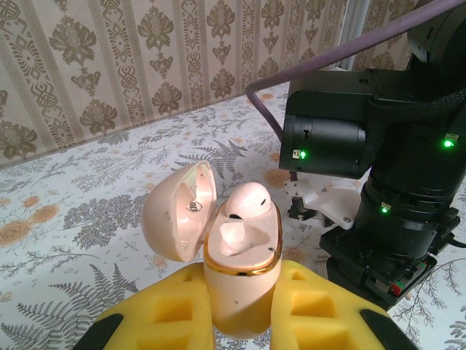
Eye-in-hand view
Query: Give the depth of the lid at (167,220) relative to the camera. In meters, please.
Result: Around 0.070 meters.
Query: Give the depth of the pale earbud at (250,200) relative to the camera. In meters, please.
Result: Around 0.092 meters.
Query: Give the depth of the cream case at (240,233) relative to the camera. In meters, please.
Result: Around 0.084 meters.
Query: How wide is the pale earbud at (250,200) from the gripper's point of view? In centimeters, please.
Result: Best guess: 1.6 centimeters.
